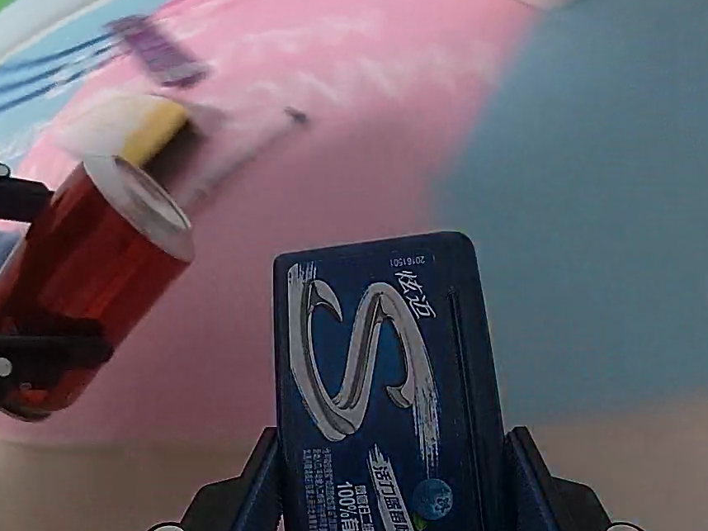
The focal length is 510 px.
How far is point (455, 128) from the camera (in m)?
0.268
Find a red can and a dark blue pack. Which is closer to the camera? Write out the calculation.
Red can: at (101, 253), depth ≈ 16.3 cm
Dark blue pack: at (399, 518), depth ≈ 9.8 cm
Compare the depths: 9.8 < 16.3
Closer to the camera: dark blue pack
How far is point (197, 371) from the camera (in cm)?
23.8
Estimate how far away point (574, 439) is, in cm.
19.0
